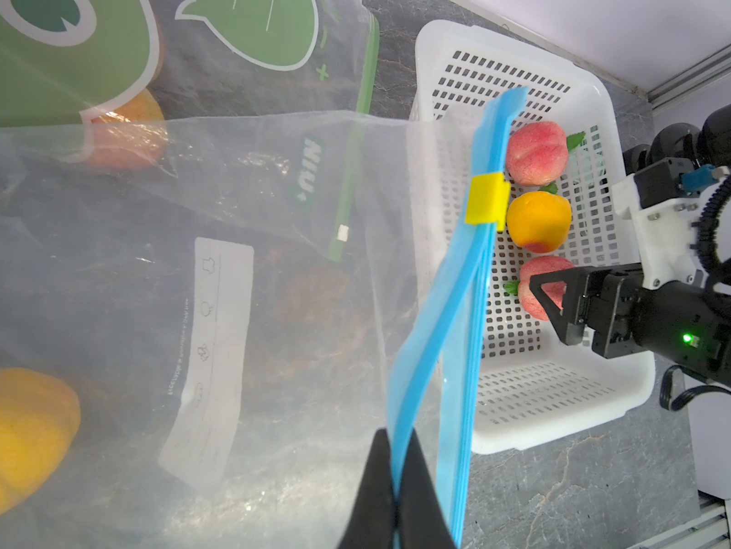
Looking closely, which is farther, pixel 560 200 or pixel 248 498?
pixel 560 200

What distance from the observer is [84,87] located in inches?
8.16

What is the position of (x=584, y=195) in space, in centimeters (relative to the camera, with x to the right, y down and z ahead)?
(26.7, -9.0, 35.5)

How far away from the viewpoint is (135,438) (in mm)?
251

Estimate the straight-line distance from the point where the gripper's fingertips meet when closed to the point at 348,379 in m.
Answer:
0.220

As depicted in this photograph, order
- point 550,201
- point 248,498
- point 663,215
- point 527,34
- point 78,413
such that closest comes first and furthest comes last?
1. point 663,215
2. point 78,413
3. point 248,498
4. point 550,201
5. point 527,34

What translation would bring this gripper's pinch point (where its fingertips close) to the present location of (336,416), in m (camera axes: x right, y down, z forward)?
(-0.034, 0.078, 0.205)

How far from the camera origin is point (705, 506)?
1.577 ft

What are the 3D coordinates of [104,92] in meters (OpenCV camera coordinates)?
(-0.168, -0.111, 0.211)

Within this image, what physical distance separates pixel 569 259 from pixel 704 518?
509 millimetres

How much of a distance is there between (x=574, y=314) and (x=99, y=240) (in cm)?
38.5

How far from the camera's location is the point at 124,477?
0.246 metres

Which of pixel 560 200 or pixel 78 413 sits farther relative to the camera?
pixel 560 200

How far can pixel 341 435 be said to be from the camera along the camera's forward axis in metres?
0.300

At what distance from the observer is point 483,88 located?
13.07 inches

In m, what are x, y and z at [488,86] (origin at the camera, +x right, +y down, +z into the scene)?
(0.136, -0.193, 0.326)

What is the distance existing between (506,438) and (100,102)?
1.189 ft

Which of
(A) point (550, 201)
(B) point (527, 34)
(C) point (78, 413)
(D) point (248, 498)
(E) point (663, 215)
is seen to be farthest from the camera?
(B) point (527, 34)

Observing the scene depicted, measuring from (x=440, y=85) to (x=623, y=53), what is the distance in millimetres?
461

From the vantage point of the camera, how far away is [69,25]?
20.6 cm

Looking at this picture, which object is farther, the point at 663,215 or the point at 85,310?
the point at 85,310

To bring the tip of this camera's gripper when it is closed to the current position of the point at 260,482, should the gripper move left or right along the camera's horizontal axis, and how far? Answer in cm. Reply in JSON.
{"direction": "left", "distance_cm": 9.6}

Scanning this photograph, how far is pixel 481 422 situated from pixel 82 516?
0.301m

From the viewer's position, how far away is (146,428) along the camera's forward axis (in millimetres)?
254

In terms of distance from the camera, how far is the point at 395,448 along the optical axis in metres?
0.081

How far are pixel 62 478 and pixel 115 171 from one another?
0.713 ft

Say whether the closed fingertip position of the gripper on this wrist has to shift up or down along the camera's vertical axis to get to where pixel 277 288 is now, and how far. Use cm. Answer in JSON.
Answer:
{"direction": "up", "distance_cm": 3.7}
